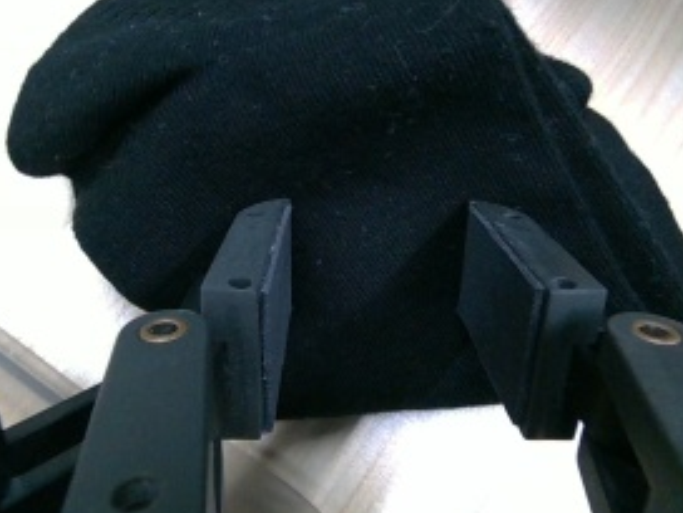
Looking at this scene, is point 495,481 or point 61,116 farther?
point 495,481

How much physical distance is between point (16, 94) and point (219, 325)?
86 mm

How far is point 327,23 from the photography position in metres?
0.088

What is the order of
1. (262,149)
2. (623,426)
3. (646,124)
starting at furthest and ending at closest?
(646,124) → (262,149) → (623,426)

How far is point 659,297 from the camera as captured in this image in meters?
0.106

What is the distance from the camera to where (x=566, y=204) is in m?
0.097

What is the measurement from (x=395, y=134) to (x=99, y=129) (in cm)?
5.4

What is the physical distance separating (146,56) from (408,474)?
0.097 m

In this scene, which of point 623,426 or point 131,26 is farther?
point 131,26

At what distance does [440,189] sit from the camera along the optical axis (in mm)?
97

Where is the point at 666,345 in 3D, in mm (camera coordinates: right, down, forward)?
(40, 11, 67)

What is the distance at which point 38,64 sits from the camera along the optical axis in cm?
10.5

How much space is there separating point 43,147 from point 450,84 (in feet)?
0.242

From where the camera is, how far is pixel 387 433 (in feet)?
0.387

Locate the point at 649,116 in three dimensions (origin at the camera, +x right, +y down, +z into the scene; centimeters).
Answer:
(9.2, -4.2, 16.1)

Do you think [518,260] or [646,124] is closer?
[518,260]

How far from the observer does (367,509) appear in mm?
113

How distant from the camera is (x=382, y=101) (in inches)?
3.44

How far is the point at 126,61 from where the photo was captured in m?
0.095

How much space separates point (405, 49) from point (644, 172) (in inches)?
3.24

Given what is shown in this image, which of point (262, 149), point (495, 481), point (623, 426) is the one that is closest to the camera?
point (623, 426)

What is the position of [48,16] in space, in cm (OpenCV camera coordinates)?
(-6.9, -5.7, 12.7)

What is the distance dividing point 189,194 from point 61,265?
38 mm
